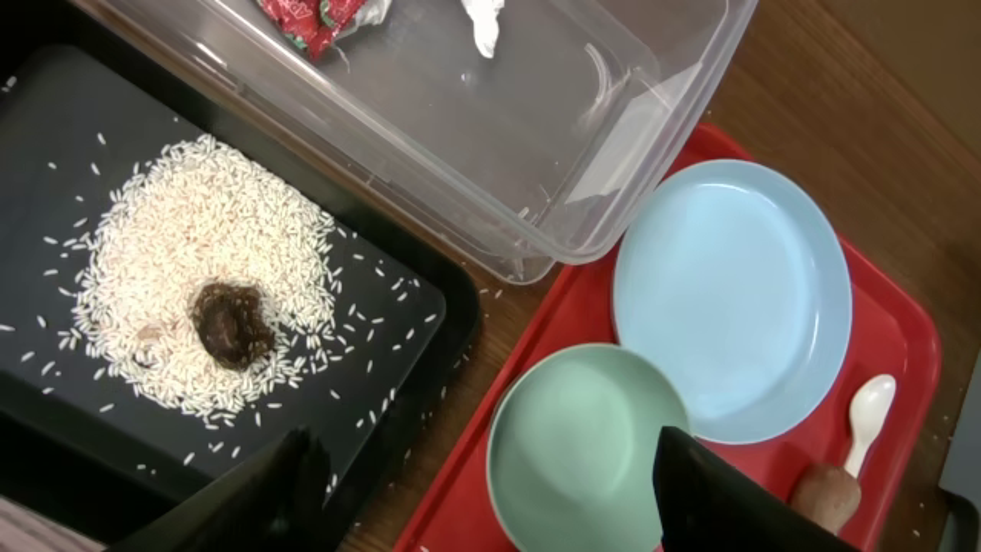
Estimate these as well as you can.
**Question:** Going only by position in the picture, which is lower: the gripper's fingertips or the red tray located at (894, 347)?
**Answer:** The gripper's fingertips.

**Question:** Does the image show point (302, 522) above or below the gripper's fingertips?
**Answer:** Below.

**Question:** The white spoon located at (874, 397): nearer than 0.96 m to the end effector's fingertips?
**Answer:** Yes.

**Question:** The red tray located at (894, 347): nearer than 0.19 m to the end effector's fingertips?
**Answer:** No.

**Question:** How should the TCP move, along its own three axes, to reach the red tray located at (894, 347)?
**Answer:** Right 0.315 m / down 0.146 m / forward 0.252 m.

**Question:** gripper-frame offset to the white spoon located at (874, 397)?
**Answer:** Right 0.283 m / down 0.167 m / forward 0.218 m.

